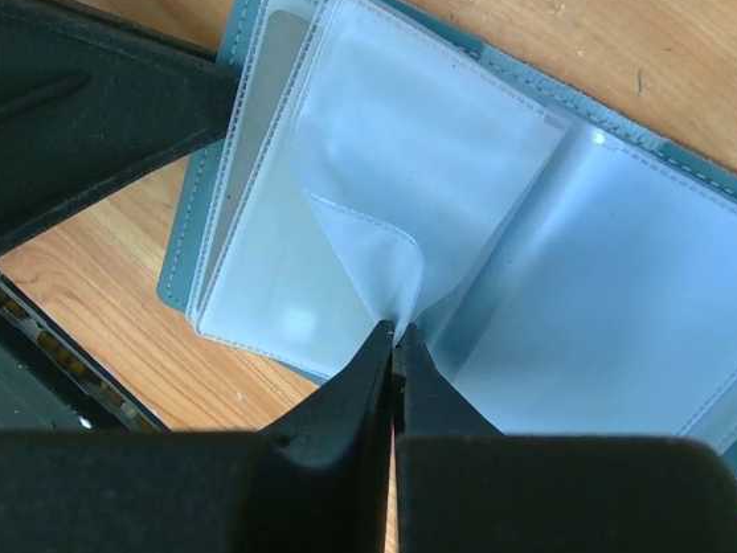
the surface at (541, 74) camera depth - 12 cm
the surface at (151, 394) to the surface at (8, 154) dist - 11 cm
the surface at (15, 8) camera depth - 11 cm
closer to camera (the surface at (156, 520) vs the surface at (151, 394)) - The surface at (156, 520)
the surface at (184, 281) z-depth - 18 cm
